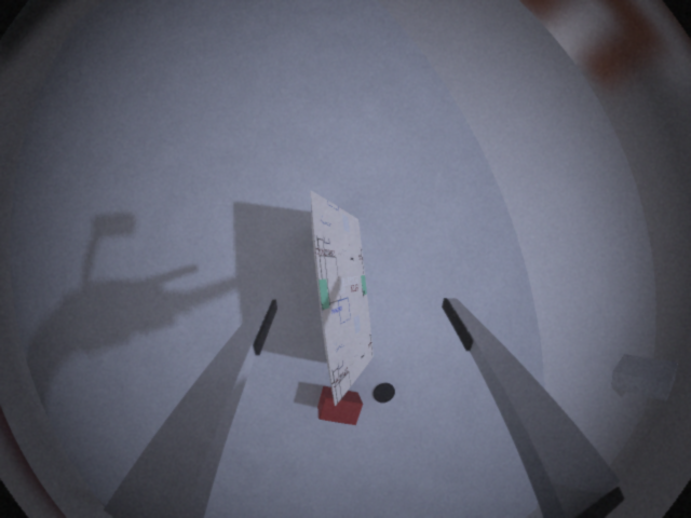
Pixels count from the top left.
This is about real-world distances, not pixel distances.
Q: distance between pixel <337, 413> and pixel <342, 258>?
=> 15 cm.
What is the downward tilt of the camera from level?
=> 81°.
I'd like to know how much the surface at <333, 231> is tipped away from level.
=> 63°.
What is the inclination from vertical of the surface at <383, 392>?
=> 90°.
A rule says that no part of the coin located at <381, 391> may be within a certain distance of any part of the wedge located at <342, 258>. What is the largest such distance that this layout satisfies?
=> 3 cm.
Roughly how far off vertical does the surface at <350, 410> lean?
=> 90°.
